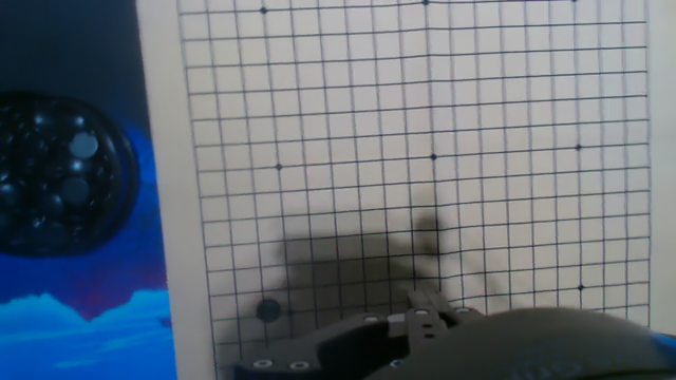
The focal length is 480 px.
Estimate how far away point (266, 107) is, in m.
0.42
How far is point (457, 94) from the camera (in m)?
0.44
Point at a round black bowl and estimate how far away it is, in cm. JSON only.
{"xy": [69, 164], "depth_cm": 37.0}
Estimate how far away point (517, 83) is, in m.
0.44
